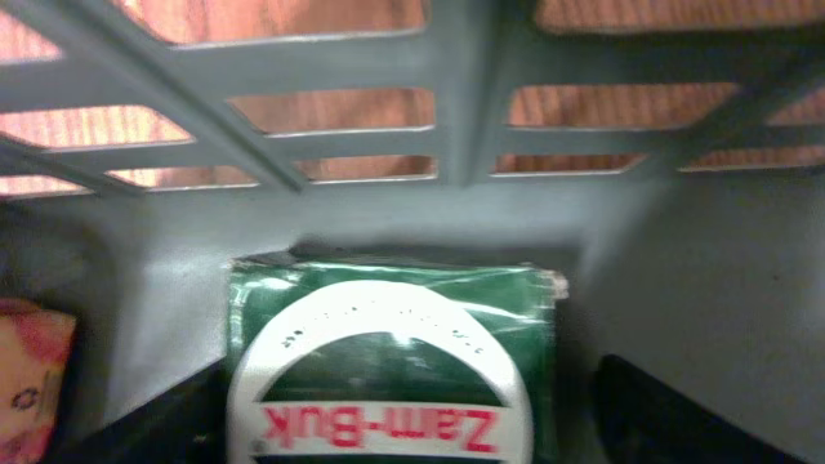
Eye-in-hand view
TCP delta to the green packet at (391, 355): 3 millimeters to the left / 19 millimeters up / 12 millimeters back
